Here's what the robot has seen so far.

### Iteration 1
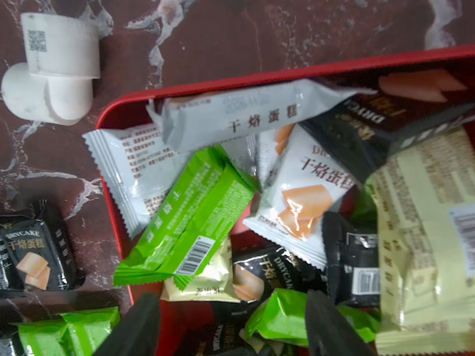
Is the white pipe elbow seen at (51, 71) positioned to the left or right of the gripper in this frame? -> left

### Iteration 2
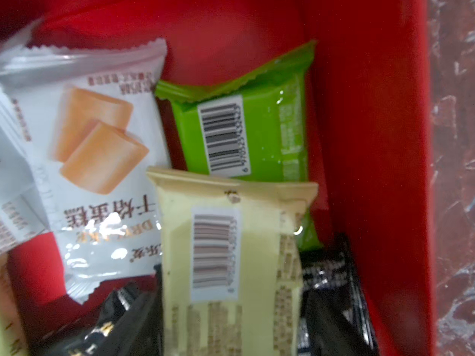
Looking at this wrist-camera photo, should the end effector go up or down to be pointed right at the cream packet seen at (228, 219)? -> up
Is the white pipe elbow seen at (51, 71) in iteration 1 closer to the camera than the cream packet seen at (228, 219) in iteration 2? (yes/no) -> no

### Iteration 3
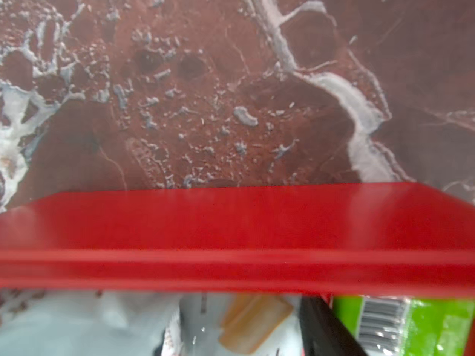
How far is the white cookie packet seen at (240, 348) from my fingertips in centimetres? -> 1.4 cm
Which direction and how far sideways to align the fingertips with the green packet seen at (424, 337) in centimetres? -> 6.6 cm to the right

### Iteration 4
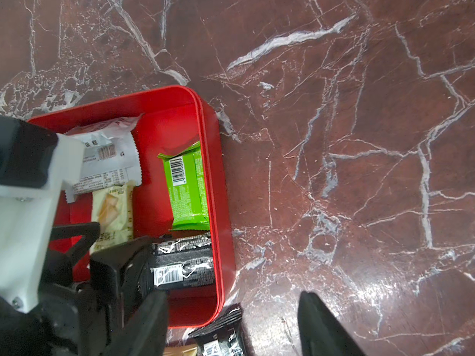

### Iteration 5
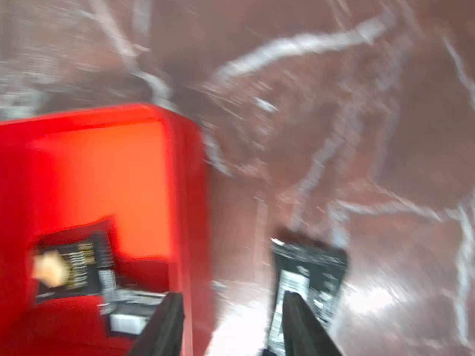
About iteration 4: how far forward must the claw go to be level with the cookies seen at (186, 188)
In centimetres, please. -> 14.9 cm
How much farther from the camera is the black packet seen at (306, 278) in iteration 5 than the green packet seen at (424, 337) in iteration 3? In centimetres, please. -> 9.0 cm
